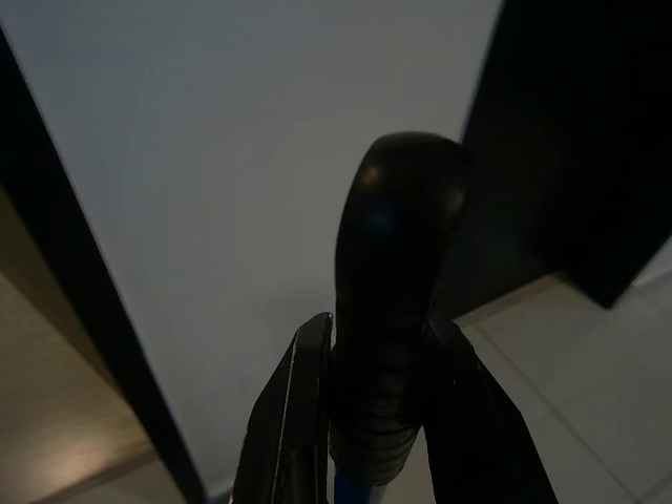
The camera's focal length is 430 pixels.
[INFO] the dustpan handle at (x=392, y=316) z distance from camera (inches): 2.6
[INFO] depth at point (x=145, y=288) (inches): 12.8
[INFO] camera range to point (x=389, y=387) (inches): 3.0
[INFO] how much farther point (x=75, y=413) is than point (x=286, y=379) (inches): 30.5
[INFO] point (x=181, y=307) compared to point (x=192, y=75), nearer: point (x=192, y=75)
